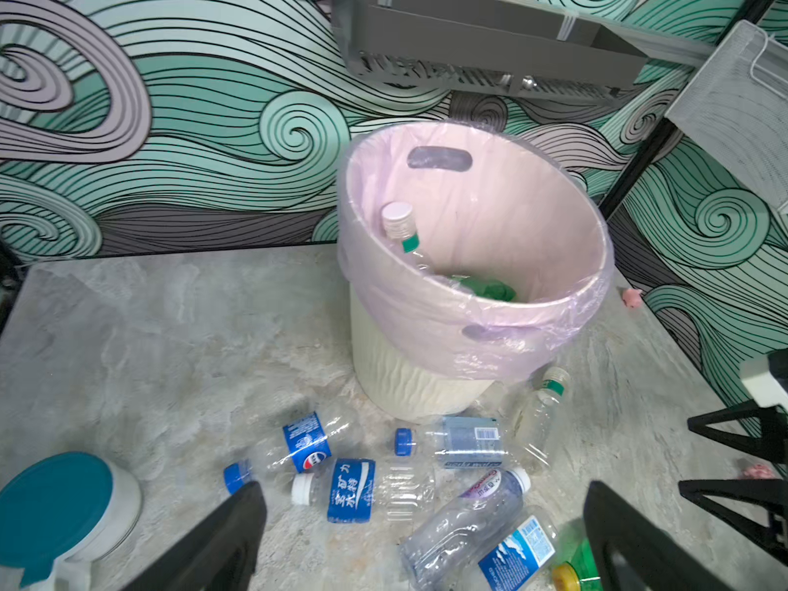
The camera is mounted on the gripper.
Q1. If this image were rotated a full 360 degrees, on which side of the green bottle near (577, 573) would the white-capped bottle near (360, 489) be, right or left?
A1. left

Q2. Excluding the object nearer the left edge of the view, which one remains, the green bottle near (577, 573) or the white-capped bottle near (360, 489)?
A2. the green bottle

